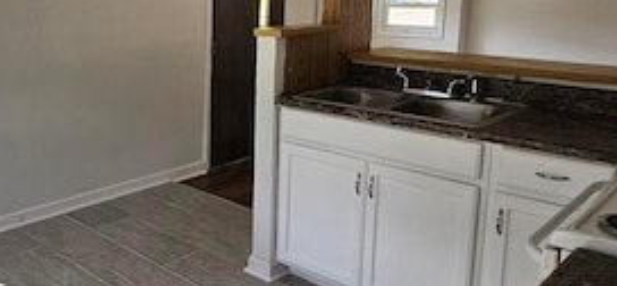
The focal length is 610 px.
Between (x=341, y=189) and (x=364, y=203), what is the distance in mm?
116

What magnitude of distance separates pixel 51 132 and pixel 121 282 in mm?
1103

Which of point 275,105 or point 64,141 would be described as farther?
point 64,141

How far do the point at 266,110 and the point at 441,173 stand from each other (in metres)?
0.83

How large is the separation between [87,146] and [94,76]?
449mm

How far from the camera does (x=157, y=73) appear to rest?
399 centimetres

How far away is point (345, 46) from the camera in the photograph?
3.16 m

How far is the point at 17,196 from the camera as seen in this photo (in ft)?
10.8

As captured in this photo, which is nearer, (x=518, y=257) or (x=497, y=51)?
(x=518, y=257)

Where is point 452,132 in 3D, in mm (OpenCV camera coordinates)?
(497, -45, 2402)

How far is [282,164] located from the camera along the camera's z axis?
2885 mm

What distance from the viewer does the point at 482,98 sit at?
291cm

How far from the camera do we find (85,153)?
11.9ft

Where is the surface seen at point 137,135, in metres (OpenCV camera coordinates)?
(-1.16, -0.05, 3.95)

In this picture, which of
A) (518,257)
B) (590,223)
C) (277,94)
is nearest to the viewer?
(590,223)

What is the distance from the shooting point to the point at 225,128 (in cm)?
466

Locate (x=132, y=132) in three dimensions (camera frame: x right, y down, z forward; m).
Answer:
(-1.18, -0.06, 3.92)

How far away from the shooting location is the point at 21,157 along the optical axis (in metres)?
3.26

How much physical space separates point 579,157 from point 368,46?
1.39m

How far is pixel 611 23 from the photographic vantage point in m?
4.63

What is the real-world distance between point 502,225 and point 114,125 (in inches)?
94.2

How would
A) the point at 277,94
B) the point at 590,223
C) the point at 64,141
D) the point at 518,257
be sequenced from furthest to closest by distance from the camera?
the point at 64,141, the point at 277,94, the point at 518,257, the point at 590,223

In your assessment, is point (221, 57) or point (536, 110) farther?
point (221, 57)
